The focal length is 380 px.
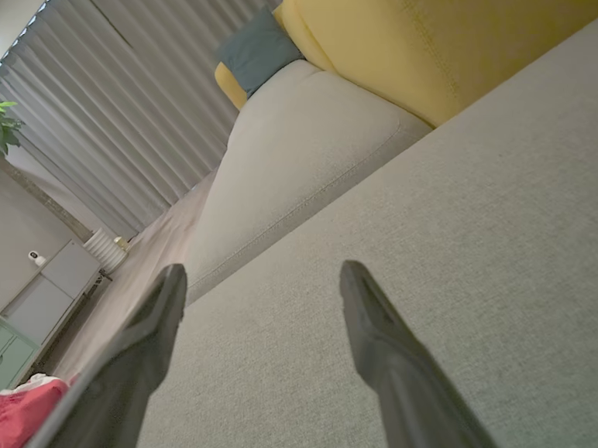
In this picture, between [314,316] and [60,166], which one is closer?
[314,316]

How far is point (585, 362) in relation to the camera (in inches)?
6.68

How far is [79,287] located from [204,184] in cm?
146.6

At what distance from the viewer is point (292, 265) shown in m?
0.391

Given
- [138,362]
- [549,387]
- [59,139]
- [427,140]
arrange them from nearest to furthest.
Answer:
[138,362]
[549,387]
[427,140]
[59,139]

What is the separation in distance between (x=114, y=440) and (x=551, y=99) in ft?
1.265

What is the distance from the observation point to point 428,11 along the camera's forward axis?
503 mm

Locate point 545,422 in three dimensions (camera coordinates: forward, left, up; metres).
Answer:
(0.162, -0.102, -0.083)

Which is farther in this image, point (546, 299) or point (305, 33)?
point (305, 33)

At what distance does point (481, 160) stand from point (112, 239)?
146.65 inches

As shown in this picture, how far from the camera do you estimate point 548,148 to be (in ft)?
0.927

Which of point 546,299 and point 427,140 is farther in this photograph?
point 427,140

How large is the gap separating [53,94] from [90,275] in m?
1.905

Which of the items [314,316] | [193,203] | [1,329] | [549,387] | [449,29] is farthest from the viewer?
[193,203]

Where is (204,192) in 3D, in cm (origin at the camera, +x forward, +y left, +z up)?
(331.9, 84.0, 28.2)

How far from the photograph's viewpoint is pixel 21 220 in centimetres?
313.0

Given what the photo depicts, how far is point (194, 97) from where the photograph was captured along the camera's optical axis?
365.5cm

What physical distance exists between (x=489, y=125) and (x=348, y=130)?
36.6 centimetres

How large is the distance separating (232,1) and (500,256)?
3.767 metres

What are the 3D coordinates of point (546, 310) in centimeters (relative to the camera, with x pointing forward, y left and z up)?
(19.7, -12.1, -4.3)

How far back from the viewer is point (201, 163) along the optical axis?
3907mm

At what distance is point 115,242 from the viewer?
3.487 meters

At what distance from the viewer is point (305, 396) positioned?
24.5cm
